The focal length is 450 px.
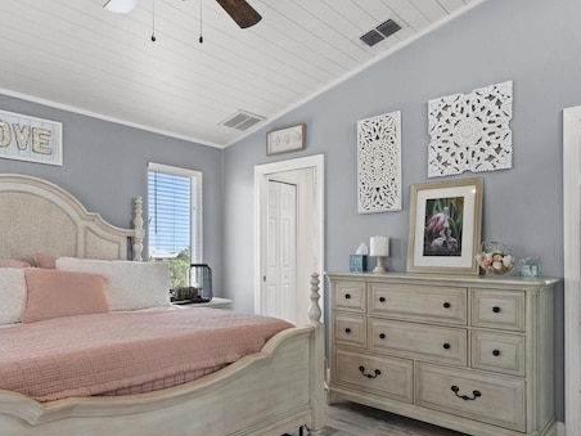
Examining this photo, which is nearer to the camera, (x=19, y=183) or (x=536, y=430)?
(x=536, y=430)

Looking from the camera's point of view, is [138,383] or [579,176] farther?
[579,176]

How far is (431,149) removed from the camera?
3336mm

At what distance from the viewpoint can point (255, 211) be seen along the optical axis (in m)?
4.61

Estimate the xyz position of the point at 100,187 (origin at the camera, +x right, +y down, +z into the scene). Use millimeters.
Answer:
(-1656, -263, 3952)

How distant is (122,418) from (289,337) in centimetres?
100

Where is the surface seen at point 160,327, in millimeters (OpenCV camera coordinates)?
(-669, 563, 2272)

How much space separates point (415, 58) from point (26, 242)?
3.29 metres

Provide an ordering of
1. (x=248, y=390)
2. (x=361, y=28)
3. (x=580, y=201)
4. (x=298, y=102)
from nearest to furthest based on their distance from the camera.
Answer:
(x=248, y=390)
(x=580, y=201)
(x=361, y=28)
(x=298, y=102)

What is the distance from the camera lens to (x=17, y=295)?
256 cm

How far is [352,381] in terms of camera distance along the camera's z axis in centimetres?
318

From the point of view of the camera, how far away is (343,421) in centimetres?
299

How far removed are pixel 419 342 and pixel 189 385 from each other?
1564 mm

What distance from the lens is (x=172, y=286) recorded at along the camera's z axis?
437cm

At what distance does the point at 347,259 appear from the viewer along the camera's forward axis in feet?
12.6

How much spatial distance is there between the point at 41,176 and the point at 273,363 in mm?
2508

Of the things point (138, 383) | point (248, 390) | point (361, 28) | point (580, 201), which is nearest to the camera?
point (138, 383)

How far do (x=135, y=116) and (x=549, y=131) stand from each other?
130 inches

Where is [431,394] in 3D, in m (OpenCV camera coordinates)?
(0.90, 1.12, 2.77)

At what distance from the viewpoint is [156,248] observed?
172 inches

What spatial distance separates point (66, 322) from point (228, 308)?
6.58ft

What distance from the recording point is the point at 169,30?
3.04m

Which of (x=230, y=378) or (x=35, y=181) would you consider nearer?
(x=230, y=378)
